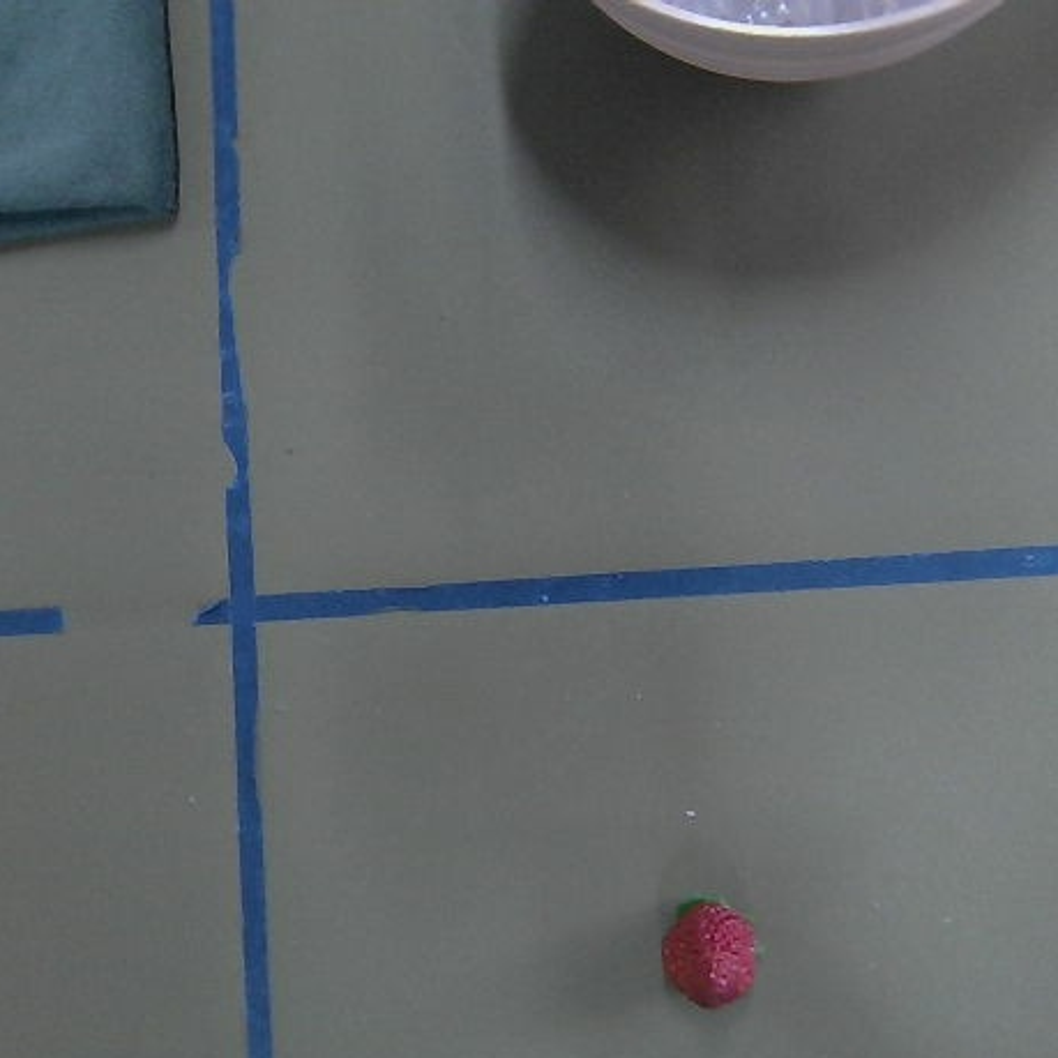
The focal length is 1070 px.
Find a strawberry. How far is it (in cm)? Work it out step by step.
Position in the image: (708, 950)
Edge pixels: (709, 900), (709, 1006)
Span in pixels = 1006 - 900 = 106 px
Physical span ≈ 3.3 cm
Depth = focal length * physical span / span in pixels = 1070 * 3.3 / 106 = 33.3 cm
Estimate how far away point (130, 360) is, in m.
0.400
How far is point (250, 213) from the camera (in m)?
0.396
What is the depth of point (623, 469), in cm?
37.4
